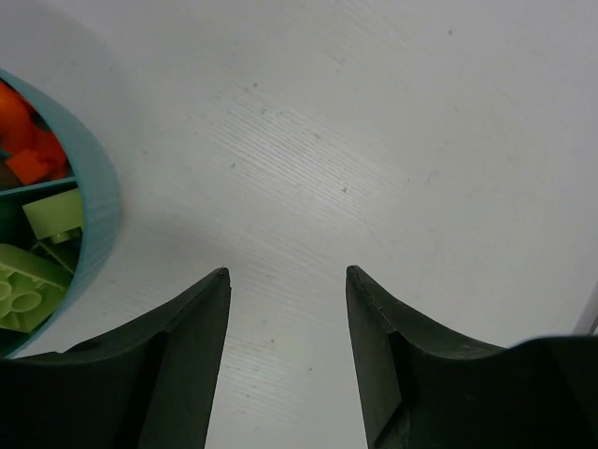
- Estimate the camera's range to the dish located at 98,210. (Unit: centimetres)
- about 17.8 cm
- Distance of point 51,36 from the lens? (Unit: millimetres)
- about 228 mm
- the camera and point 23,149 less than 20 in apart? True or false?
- true
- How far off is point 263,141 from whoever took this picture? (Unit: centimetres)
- about 26.9 cm
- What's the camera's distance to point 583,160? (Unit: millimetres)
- about 342 mm
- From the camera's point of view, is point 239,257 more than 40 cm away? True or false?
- false
